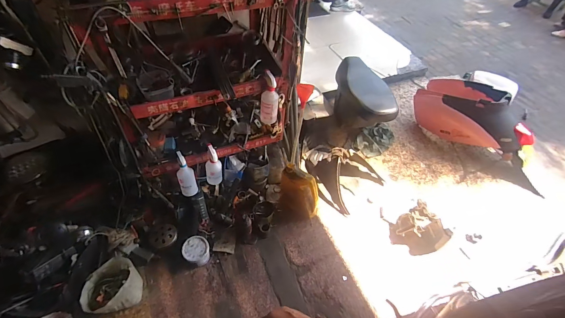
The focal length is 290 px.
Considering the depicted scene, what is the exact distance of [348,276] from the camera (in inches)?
53.01

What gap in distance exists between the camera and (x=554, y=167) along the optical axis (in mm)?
1828

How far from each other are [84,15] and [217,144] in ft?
2.233

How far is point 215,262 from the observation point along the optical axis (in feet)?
4.471

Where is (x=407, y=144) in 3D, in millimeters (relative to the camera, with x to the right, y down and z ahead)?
(841, -94, 1916)

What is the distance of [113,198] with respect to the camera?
133.4cm

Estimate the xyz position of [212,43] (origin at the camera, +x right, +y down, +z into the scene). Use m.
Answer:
(-0.303, -0.502, 1.237)

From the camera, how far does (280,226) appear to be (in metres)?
1.486

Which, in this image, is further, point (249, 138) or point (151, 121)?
point (249, 138)

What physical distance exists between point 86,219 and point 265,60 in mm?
1064

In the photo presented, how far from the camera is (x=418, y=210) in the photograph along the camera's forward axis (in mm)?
1586

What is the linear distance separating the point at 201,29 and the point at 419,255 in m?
1.511

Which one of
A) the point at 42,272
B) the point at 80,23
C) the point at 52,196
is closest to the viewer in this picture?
the point at 80,23

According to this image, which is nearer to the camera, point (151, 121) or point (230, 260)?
point (151, 121)

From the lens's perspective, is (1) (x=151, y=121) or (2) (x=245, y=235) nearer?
(1) (x=151, y=121)

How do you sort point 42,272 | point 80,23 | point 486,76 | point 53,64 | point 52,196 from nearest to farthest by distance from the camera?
point 80,23
point 53,64
point 42,272
point 52,196
point 486,76

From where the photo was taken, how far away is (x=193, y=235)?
1362mm

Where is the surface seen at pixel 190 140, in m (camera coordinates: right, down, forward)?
(-0.407, -0.081, 1.260)

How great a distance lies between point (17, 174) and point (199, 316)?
1.043 meters

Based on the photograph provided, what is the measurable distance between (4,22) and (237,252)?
1.149 m

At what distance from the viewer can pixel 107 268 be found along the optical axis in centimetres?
115.7

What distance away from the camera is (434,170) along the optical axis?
1770 millimetres

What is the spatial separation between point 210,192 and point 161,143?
405 mm
